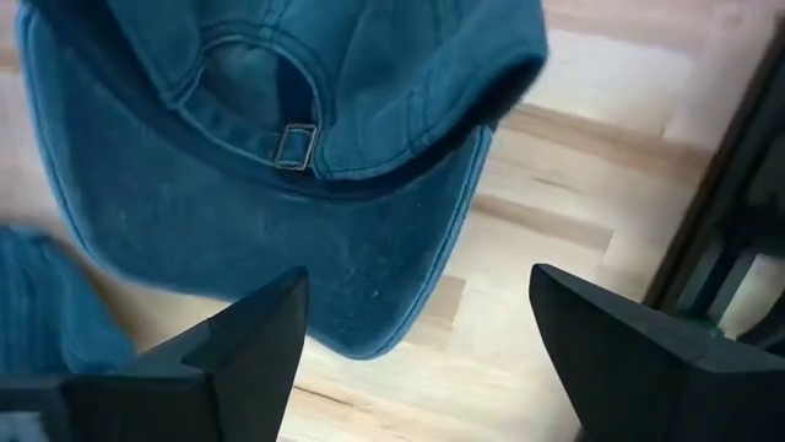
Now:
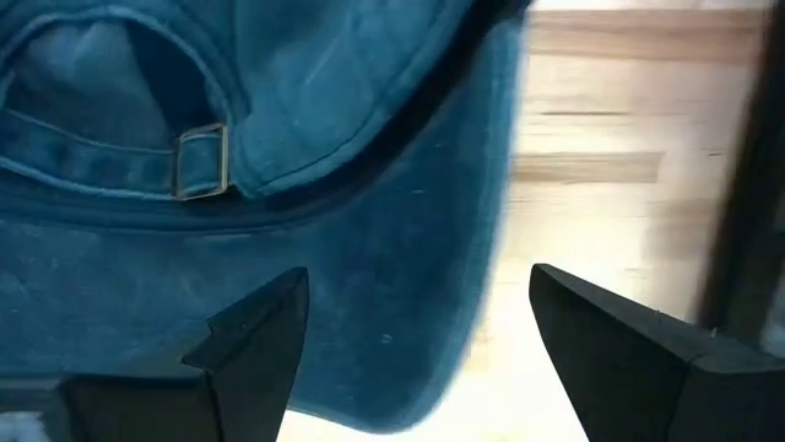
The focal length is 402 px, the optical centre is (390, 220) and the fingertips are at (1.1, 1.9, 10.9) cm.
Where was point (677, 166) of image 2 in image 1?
[624, 243]
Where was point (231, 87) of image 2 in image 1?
[327, 106]
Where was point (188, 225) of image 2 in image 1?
[274, 183]
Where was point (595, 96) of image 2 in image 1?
[572, 176]
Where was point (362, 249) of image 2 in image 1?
[375, 230]
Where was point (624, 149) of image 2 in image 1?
[586, 219]
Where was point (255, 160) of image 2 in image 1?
[329, 156]
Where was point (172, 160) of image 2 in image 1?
[277, 140]
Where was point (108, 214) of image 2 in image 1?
[230, 162]
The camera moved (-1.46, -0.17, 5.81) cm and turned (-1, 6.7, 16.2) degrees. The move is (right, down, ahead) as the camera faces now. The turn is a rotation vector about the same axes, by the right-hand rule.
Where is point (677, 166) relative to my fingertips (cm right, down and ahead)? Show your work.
Same point in image 1: (624, 243)
Lens distortion: small
With the camera's turn undone = (624, 243) rotated by (1, -6.7, -16.2) degrees = (562, 179)
Parallax in x = 562 - 677 = -115 px
Pixels from centre = 562 - 390 = 172 px
Depth = (focal length * move right - pixels from centre * move ahead) / parallax = (402 * (-1.46) - 172 * 5.81) / (-115) = (-586.92 - 999.32) / (-115) = -1586.24 / (-115) = 13.8 cm
Right of the camera ~ 10.0 cm
Down from the camera ~ -1.9 cm
Offset = (right, down, depth) - fingertips = (10.0, -1.9, 13.8) - (1.1, 1.9, 10.9) = (8.9, -3.8, 2.9) cm
Between the fingers? no
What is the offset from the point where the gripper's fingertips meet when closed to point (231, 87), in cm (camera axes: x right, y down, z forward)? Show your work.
Same point in image 1: (327, 106)
Lens distortion: small
With the camera's turn undone = (327, 106) rotated by (1, -6.7, -16.2) degrees = (246, 125)
Parallax in y = 125 - 87 = 38 px
Pixels from centre = 125 - 220 = -95 px
Depth = (focal length * move down - pixels from centre * move ahead) / parallax = (402 * (-0.17) - (-95) * 5.81) / 38 = (-68.34 - (-551.95)) / 38 = 483.61 / 38 = 12.7 cm
Right of the camera = (x - centre x) * depth / focal length = (231 - 390) * 12.7 / 402 = -5.0 cm
Down from the camera = (y - centre y) * depth / focal length = (87 - 220) * 12.7 / 402 = -4.2 cm
Offset = (right, down, depth) - fingertips = (-5.0, -4.2, 12.7) - (1.1, 1.9, 10.9) = (-6.1, -6.1, 1.8) cm
Between the fingers? no
